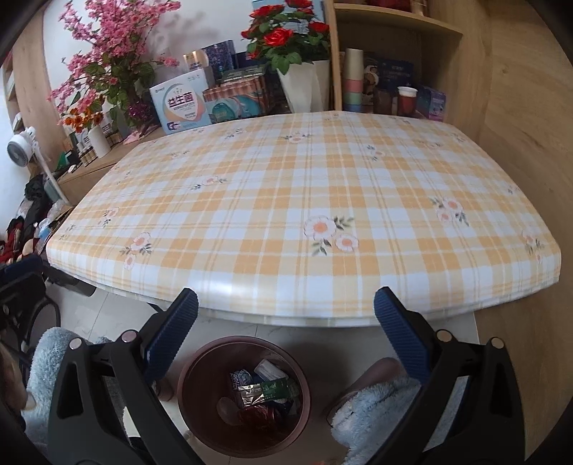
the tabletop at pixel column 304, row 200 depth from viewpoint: 30.1 cm.
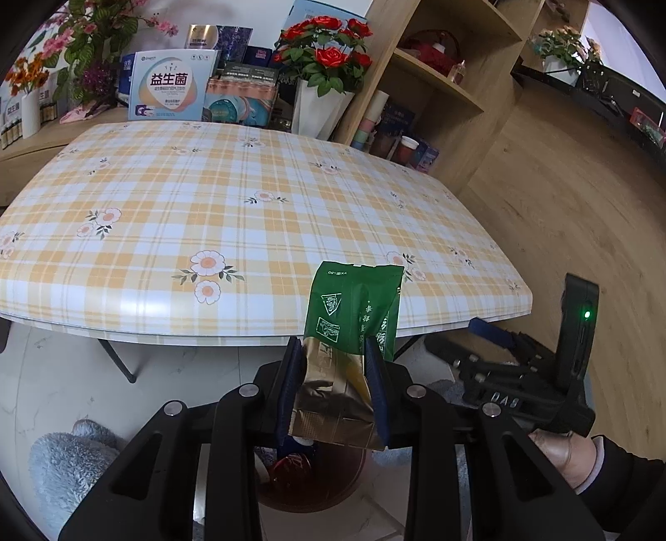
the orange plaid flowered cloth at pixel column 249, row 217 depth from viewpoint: 32.7 cm.
